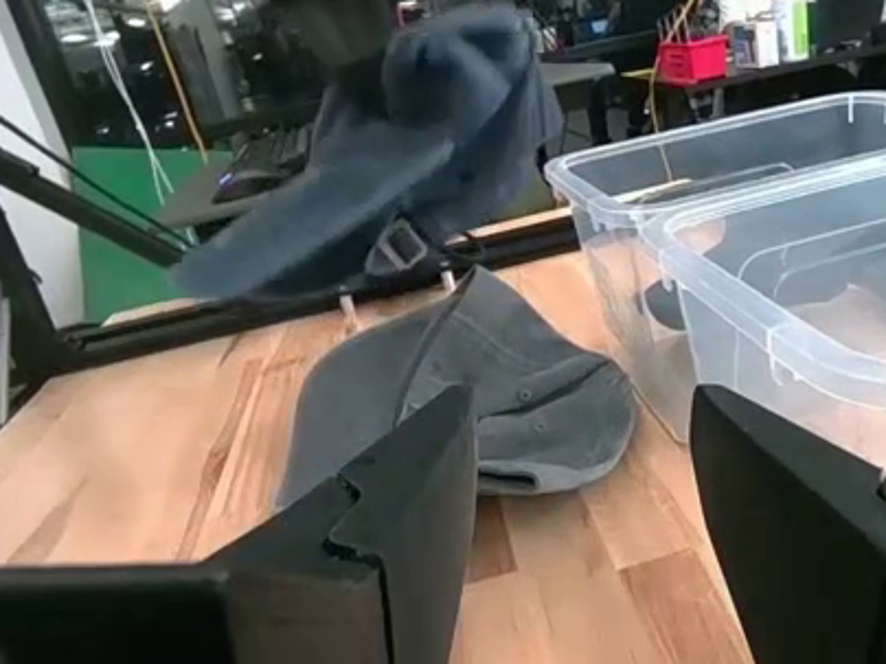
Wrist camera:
<question>from the fingertips, is the grey cap near (551,391) under 20 cm away
Return JSON.</question>
<answer>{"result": false}</answer>
<question>Is the closest approach of the TCP's axis to the hat near (439,112) within 2 cm? Return JSON.</question>
<answer>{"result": false}</answer>
<question>how far do I still have to push forward to be even with the hat near (439,112)
(in centimeters) Return JSON.</question>
<answer>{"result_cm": 19.6}</answer>
